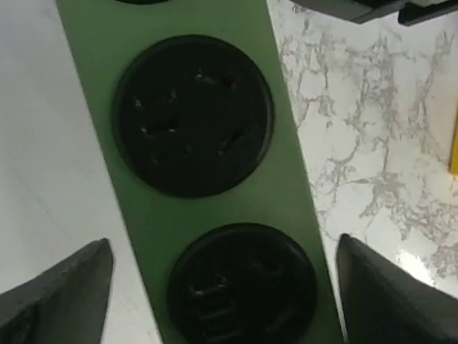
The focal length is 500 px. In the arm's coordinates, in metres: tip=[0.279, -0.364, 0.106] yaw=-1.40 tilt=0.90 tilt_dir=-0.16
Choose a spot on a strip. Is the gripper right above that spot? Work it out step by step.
Strip: at (196, 33)
Going straight down, the gripper lands at: (222, 252)
Gap right in the picture ≈ -0.019 m
Gap up in the picture ≈ 0.054 m
Picture right, in the arm's axes = (cos(yaw), sin(yaw)) = (cos(-1.40), sin(-1.40)) = (0.170, -0.985)
Picture up, in the arm's axes = (-sin(yaw), cos(yaw)) = (0.985, 0.170)
Move = gap right · picture right + gap up · picture up = -0.019 · (0.170, -0.985) + 0.054 · (0.985, 0.170) = (0.050, 0.028) m
Target = tip + move = (0.279, -0.364) + (0.050, 0.028) = (0.329, -0.336) m
Distance to move = √(0.050² + 0.028²) = 0.057 m
Lined up (within 0.02 m)? 0.057 ≥ 0.02, so no
